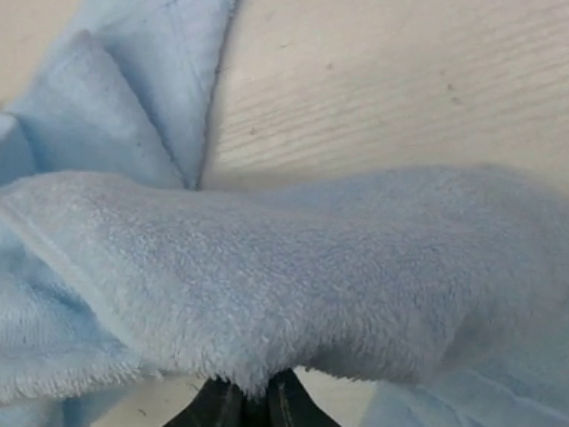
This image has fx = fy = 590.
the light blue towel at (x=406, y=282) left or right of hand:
right
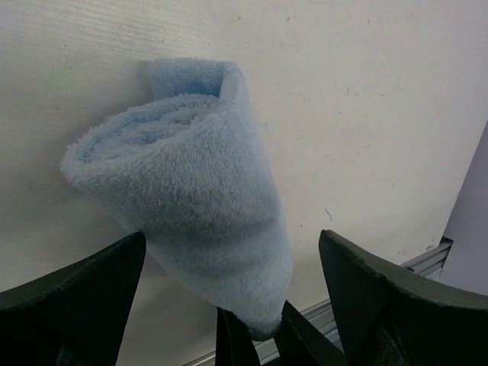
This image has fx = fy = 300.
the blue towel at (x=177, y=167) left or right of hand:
left
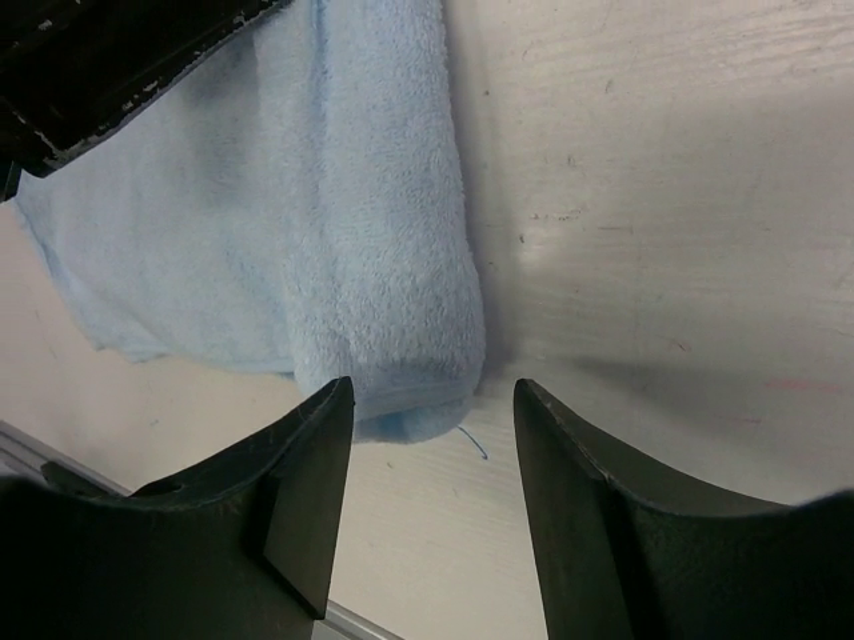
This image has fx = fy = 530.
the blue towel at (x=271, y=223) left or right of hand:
left
